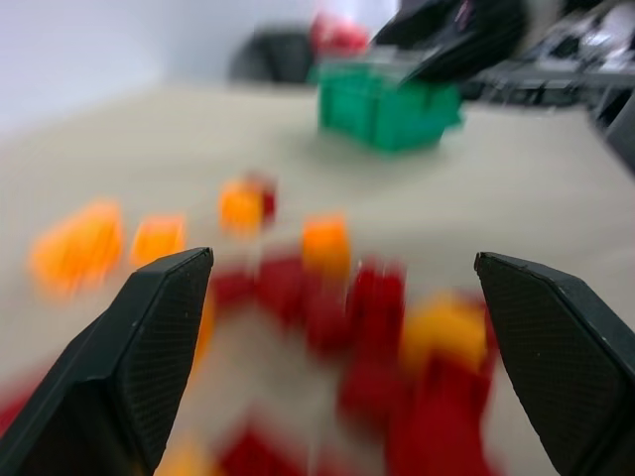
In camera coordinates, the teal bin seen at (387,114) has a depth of 46.8 centimeters.
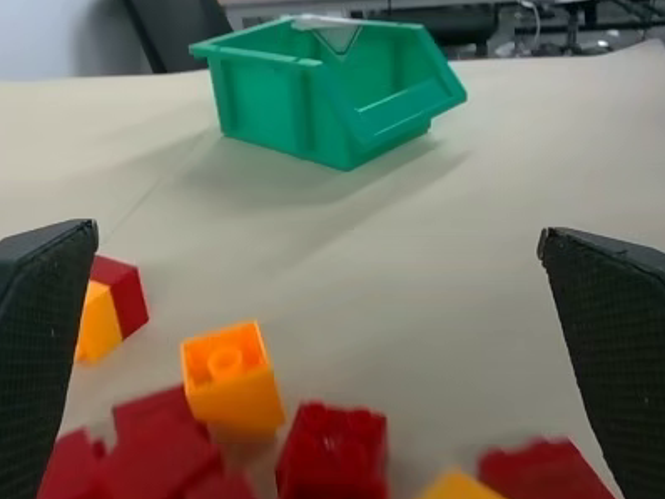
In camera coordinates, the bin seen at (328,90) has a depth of 43.4 centimeters.
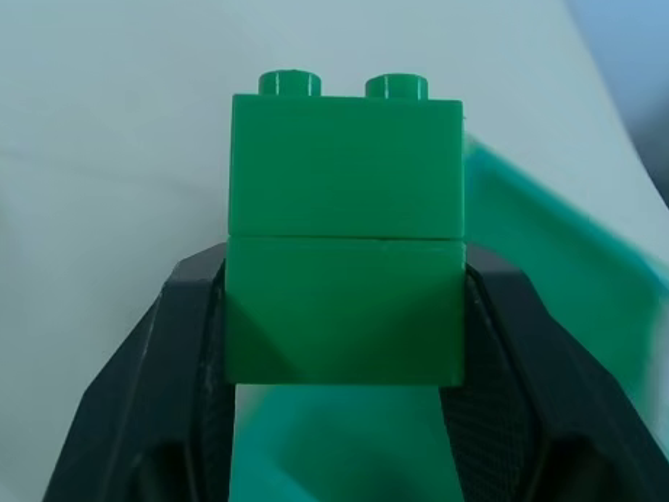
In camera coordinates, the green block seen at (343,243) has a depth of 8.2 centimeters.
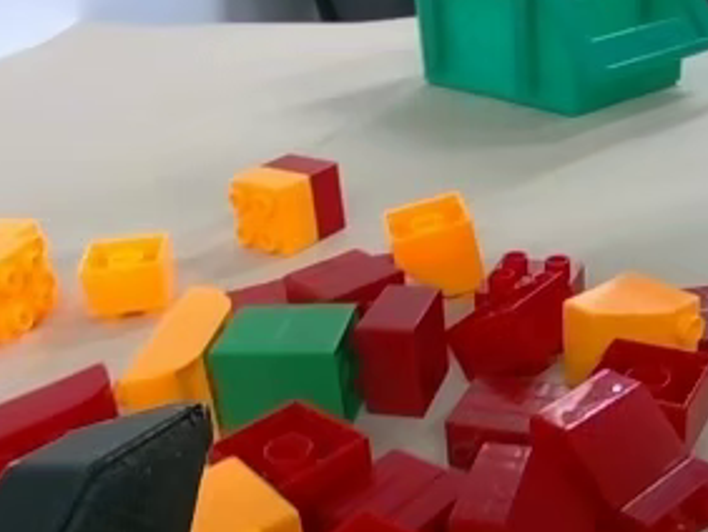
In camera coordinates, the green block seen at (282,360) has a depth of 27.7 centimeters.
